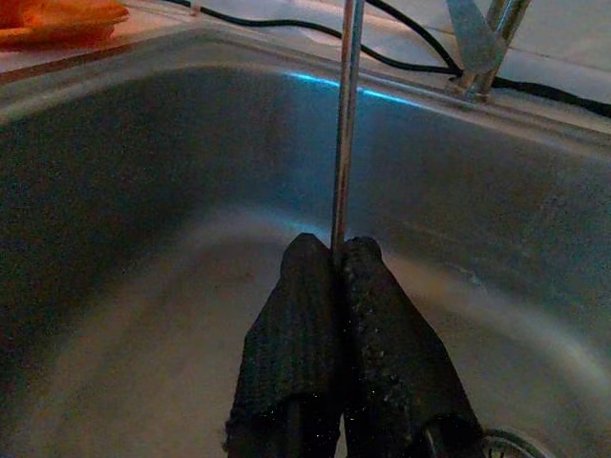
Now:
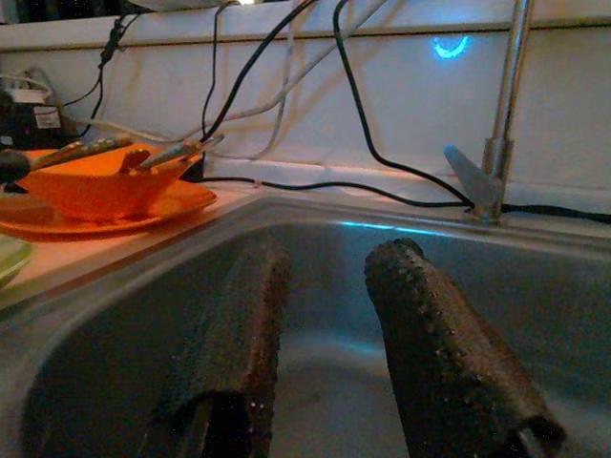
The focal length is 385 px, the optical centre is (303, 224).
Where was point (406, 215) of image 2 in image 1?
[378, 75]
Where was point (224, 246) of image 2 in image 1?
[134, 86]
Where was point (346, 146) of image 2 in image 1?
out of view
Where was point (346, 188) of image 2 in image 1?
[309, 31]
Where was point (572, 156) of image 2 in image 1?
[593, 23]
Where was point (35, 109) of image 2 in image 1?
out of view
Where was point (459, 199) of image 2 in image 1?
[445, 64]
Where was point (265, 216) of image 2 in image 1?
[197, 52]
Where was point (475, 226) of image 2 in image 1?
[458, 100]
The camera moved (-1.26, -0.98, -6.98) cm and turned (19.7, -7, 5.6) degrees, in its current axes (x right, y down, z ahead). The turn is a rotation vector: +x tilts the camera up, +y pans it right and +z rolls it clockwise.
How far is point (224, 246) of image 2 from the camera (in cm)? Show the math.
Same point in image 1: (134, 86)
Lens distortion: small
With the camera's turn undone = (134, 86) rotated by (-19.7, 7, -5.6) degrees = (190, 240)
Disparity in x = 190 − 224 = -34 px
Pixels from centre = 190 − 303 = -113 px
Depth = (focal length × move right − pixels from centre × move ahead) / disparity = (385 × (-1.26) − (-113) × (-6.98)) / (-34) = (-485.1 − 788.74) / (-34) = -1273.84 / (-34) = 37.5 cm
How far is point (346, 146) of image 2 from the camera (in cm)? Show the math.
Same point in image 1: out of view, so can't triangulate
Estimated depth ≈ 49.3 cm
